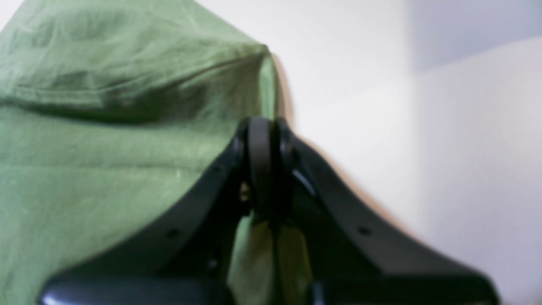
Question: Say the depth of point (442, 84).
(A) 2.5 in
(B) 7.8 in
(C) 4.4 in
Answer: (C)

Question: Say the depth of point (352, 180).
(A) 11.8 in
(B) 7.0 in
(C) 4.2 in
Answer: (C)

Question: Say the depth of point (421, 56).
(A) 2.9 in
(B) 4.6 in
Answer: (B)

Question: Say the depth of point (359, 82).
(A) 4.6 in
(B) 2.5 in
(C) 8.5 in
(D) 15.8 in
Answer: (A)

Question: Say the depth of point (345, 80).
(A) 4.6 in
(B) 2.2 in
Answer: (A)

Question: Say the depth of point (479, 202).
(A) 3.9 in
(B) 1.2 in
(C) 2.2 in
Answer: (A)

